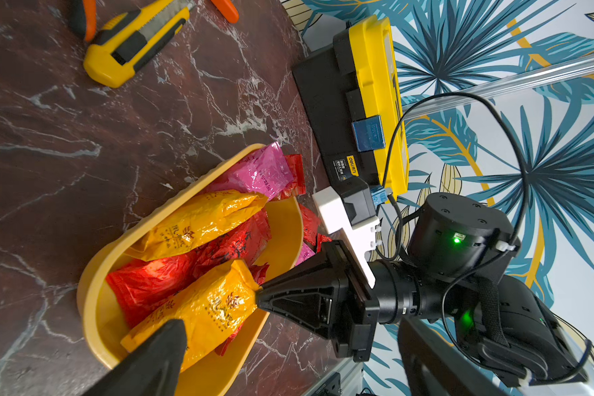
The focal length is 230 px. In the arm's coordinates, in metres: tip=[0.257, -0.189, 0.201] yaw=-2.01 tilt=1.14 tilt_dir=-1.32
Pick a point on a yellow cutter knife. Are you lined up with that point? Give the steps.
Yellow cutter knife: at (138, 32)
Where the gripper would land, going straight down: (103, 282)
Offset right in the image ≈ 0.001 m
Offset up in the image ≈ 0.209 m
Image right, in the arm's axes = (cos(yaw), sin(yaw)) = (cos(-2.01), sin(-2.01)) = (-0.425, -0.905)
Image up, in the arm's axes = (-sin(yaw), cos(yaw)) = (0.905, -0.425)
Move = offset right · image right + offset up · image up = 0.001 · (-0.425, -0.905) + 0.209 · (0.905, -0.425) = (0.189, -0.090) m
New position = tip + move = (0.257, -0.189) + (0.189, -0.090) = (0.446, -0.279) m
Length of the move = √(0.189² + (-0.090)²) = 0.209 m
Lined up (within 0.02 m)? 0.209 ≥ 0.02, so no
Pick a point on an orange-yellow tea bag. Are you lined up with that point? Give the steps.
Orange-yellow tea bag: at (215, 304)
Where the gripper would land, going straight down: (103, 282)
Offset right in the image ≈ 0.050 m
Offset up in the image ≈ -0.017 m
Image right, in the arm's axes = (cos(yaw), sin(yaw)) = (cos(-2.01), sin(-2.01)) = (-0.425, -0.905)
Image up, in the arm's axes = (-sin(yaw), cos(yaw)) = (0.905, -0.425)
Move = offset right · image right + offset up · image up = 0.050 · (-0.425, -0.905) + (-0.017) · (0.905, -0.425) = (-0.037, -0.038) m
New position = tip + move = (0.257, -0.189) + (-0.037, -0.038) = (0.220, -0.227) m
Length of the move = √((-0.037)² + (-0.038)²) = 0.053 m
Lined up (within 0.02 m)? 0.053 ≥ 0.02, so no
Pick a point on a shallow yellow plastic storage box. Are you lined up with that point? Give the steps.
Shallow yellow plastic storage box: at (206, 381)
Where the gripper would land, going straight down: (103, 282)
Offset right in the image ≈ 0.071 m
Offset up in the image ≈ -0.090 m
Image right, in the arm's axes = (cos(yaw), sin(yaw)) = (cos(-2.01), sin(-2.01)) = (-0.425, -0.905)
Image up, in the arm's axes = (-sin(yaw), cos(yaw)) = (0.905, -0.425)
Move = offset right · image right + offset up · image up = 0.071 · (-0.425, -0.905) + (-0.090) · (0.905, -0.425) = (-0.112, -0.026) m
New position = tip + move = (0.257, -0.189) + (-0.112, -0.026) = (0.145, -0.215) m
Length of the move = √((-0.112)² + (-0.026)²) = 0.115 m
Lined up (within 0.02 m)? 0.115 ≥ 0.02, so no
